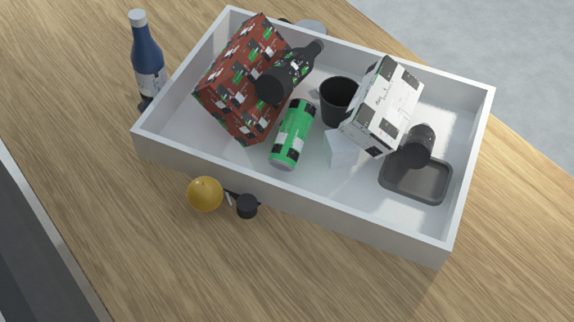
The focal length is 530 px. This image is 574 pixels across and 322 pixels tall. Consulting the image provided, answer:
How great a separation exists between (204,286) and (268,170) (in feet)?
0.845

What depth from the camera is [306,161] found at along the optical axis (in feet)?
3.391

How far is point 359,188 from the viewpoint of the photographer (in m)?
1.002

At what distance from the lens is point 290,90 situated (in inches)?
38.63

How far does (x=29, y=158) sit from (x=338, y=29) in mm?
736

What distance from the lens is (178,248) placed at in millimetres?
916

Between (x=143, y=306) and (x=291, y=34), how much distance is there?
646 mm

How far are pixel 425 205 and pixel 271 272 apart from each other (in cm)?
31.6

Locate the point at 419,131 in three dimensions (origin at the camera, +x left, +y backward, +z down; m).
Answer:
(-0.248, -0.993, -0.054)

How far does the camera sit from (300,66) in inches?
39.73

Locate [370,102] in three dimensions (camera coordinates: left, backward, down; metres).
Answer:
(-0.150, -0.955, -0.105)

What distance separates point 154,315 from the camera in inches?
33.27

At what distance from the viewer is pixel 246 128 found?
39.12 inches

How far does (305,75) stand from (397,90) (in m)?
0.179

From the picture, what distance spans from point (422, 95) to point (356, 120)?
0.284 metres

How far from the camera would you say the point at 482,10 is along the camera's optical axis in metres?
2.462

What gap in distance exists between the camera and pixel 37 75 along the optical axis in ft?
3.750

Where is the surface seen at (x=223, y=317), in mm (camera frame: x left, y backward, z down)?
(101, -847, 252)
